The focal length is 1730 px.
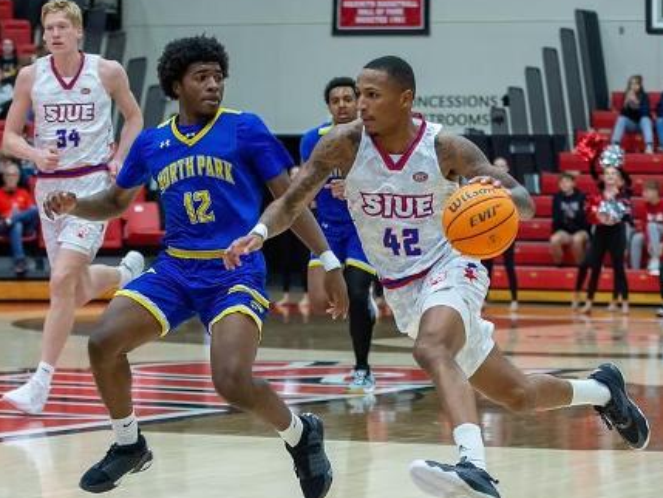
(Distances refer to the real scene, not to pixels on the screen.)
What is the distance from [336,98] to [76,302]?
2.13 metres

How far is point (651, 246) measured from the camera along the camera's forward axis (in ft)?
76.9

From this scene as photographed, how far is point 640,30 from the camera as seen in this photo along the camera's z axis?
2810 centimetres

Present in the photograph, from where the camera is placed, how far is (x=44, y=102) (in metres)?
10.3

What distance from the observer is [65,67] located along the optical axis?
10.3 m

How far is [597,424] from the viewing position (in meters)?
9.69

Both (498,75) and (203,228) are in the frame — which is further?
(498,75)

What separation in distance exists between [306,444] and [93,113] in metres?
3.84

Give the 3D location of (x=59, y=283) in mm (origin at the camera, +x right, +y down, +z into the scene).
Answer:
(-1581, 202, 10002)

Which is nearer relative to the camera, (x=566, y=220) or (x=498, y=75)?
(x=566, y=220)

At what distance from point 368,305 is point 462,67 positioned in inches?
695

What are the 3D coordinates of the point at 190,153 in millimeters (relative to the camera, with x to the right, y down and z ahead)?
(-592, -400, 7255)

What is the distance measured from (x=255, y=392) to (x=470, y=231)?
1.12 m

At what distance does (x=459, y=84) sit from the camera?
95.1ft

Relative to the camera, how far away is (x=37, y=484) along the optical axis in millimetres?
7392

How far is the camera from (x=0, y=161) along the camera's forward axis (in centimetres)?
2281

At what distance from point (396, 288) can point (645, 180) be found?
18.2 meters

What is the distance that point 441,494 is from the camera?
6183 mm

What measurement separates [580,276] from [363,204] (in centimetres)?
1567

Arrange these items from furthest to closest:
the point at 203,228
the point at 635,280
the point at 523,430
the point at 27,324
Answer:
the point at 635,280
the point at 27,324
the point at 523,430
the point at 203,228

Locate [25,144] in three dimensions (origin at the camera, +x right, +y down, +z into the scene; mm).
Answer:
(-1798, -613, 10110)

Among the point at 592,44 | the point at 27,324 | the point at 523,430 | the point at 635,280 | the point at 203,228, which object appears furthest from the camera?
the point at 592,44

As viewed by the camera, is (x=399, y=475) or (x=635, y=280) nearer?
(x=399, y=475)
